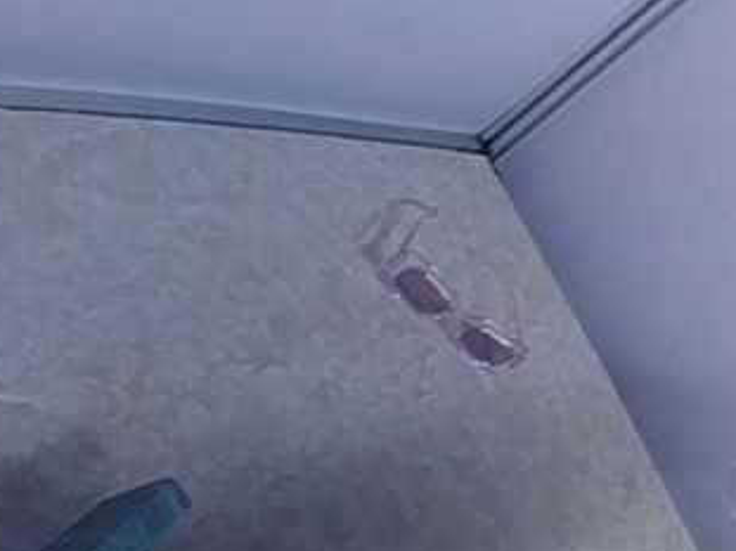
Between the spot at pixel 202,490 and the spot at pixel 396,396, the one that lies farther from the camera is the spot at pixel 396,396.
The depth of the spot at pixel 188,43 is 24.9in.
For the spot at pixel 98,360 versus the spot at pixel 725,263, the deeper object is the spot at pixel 725,263.
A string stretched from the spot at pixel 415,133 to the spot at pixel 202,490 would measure 21.9in.
